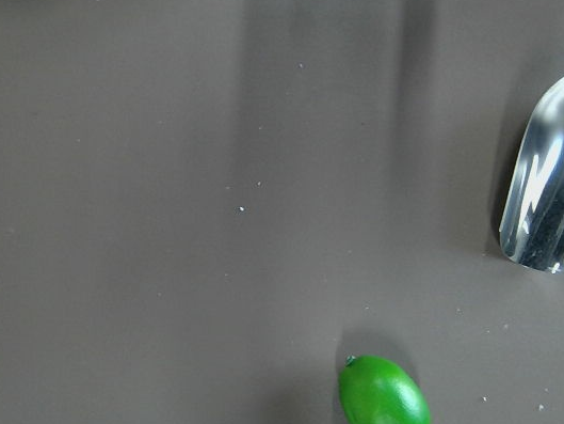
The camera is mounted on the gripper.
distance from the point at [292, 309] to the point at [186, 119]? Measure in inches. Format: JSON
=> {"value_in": 6.6}
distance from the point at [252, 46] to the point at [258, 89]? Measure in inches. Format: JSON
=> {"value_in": 1.3}
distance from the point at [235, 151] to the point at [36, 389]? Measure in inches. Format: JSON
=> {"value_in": 9.3}
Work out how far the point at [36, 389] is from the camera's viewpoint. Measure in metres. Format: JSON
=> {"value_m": 0.373}
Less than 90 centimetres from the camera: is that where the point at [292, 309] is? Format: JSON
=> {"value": true}
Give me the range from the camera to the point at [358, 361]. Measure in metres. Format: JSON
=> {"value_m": 0.338}
